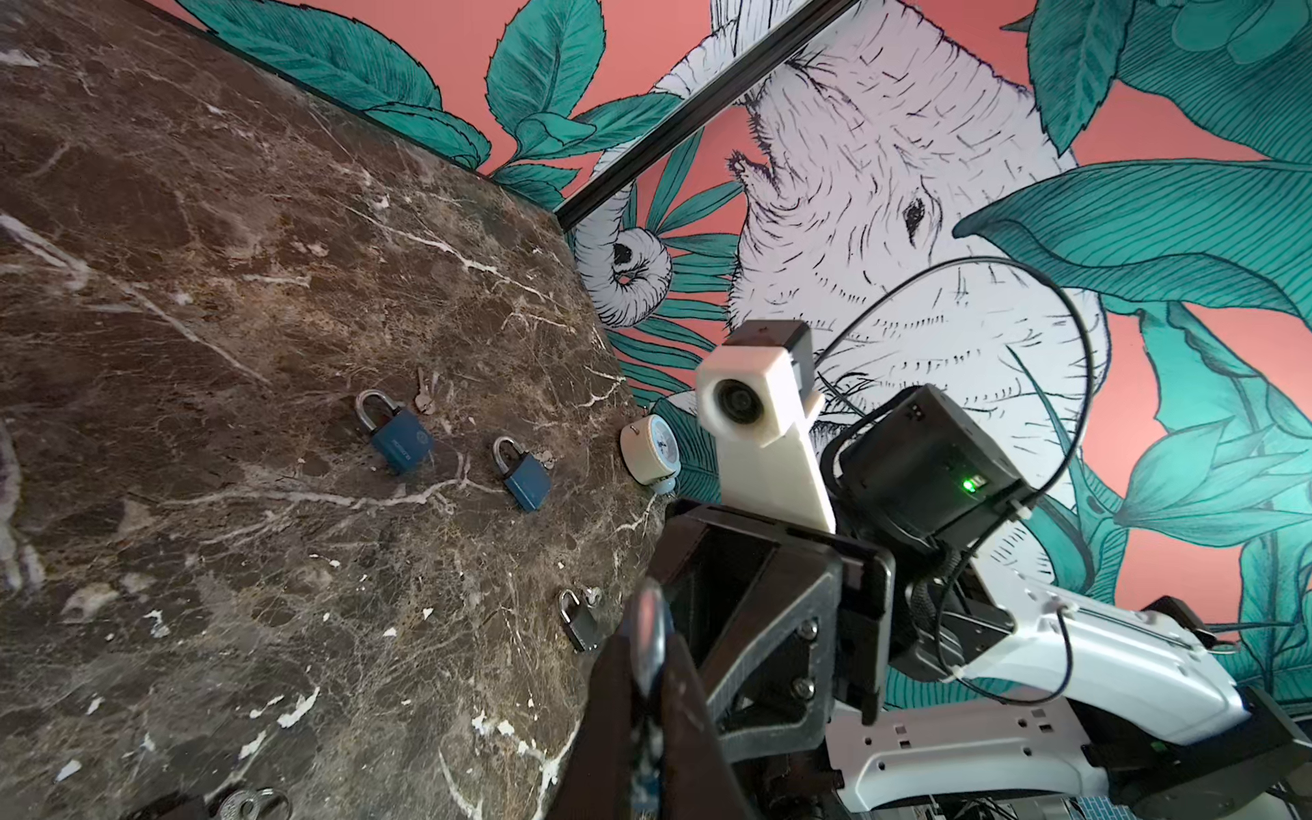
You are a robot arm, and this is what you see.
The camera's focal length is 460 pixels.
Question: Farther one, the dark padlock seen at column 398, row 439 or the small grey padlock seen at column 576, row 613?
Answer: It's the small grey padlock.

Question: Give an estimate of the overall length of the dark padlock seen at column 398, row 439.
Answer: About 67 mm.

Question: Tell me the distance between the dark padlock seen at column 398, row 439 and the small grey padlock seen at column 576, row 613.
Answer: Around 218 mm.

